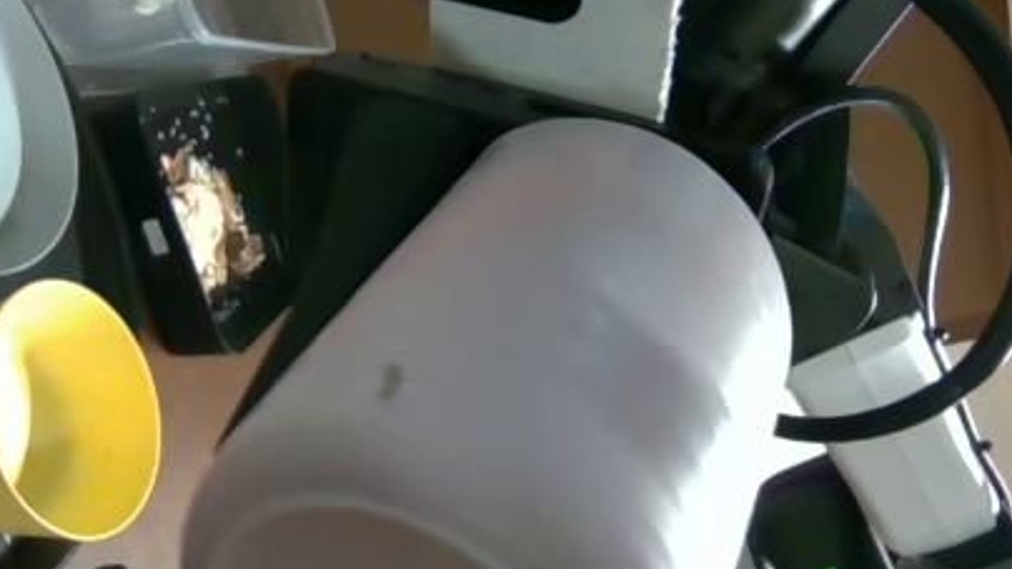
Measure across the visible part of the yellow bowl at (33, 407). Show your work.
Physical size ≈ 11.1 cm
Edges: (35, 284), (35, 535)
Size in the image = 535 - 284 = 251 px
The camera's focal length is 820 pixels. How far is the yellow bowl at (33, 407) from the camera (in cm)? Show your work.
Depth = focal length * physical size / size in the image = 820 * 11.1 / 251 = 36.3 cm
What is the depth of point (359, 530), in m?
0.072
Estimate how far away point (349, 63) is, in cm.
16.7
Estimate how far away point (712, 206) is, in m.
0.130
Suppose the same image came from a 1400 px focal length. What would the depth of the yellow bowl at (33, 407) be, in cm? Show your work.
Depth = focal length * physical size / size in the image = 1400 * 11.1 / 251 = 61.9 cm
